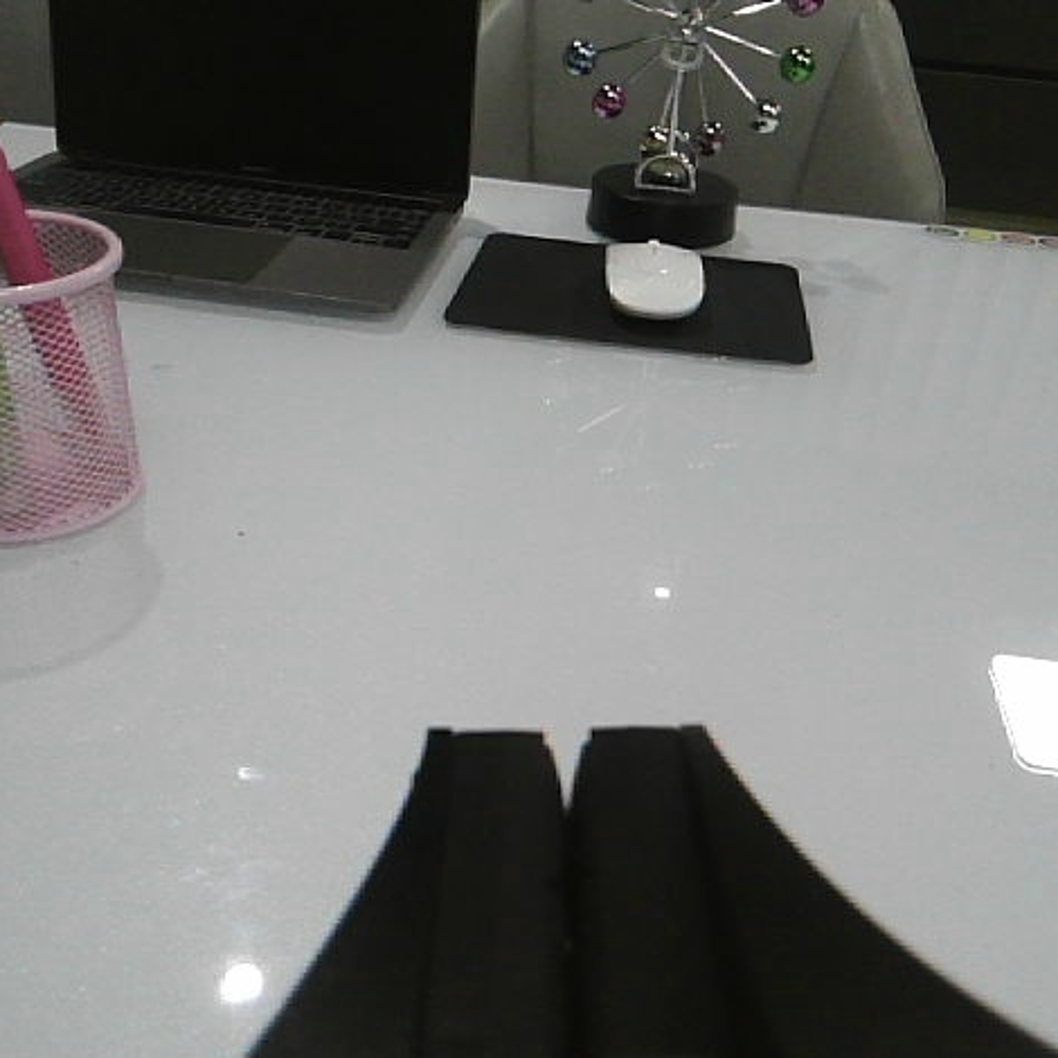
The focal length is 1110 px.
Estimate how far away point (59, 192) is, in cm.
72.8
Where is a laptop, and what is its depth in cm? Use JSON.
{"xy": [269, 147], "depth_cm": 78.6}
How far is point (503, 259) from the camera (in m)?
0.71
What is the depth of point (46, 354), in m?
0.38
